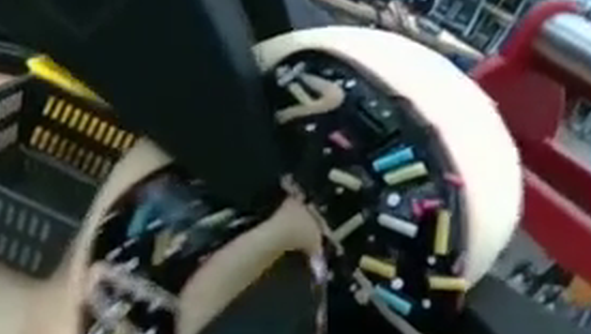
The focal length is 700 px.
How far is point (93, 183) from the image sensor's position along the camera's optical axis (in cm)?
49.5

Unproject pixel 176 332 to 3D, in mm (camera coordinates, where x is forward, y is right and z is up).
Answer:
(108, -18, -26)

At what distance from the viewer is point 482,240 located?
90 millimetres

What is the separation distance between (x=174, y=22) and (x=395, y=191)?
40 millimetres

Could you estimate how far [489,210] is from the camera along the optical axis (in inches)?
3.61

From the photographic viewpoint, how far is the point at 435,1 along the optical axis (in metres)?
4.954

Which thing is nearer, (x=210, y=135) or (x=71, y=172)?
(x=210, y=135)

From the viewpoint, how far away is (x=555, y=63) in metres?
0.259

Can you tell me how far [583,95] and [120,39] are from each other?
20.2cm

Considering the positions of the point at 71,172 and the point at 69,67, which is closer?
the point at 69,67

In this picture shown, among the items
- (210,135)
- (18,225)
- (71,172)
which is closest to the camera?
(210,135)

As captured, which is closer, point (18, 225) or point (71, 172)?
point (18, 225)

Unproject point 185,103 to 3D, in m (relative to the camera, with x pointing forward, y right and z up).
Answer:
(0.102, -0.016, 0.009)

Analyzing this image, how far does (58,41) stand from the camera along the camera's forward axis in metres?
0.106

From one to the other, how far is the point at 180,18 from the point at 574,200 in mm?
223

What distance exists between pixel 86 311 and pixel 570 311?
0.157 m

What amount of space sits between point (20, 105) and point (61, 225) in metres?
0.156

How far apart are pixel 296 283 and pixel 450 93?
35 mm

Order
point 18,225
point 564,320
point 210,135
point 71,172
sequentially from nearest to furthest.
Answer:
point 564,320 < point 210,135 < point 18,225 < point 71,172

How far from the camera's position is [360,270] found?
8.9 cm

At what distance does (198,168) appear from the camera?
103 mm

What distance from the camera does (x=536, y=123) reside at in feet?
0.940

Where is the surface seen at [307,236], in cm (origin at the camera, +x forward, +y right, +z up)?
(9.8, 0.2, -1.0)
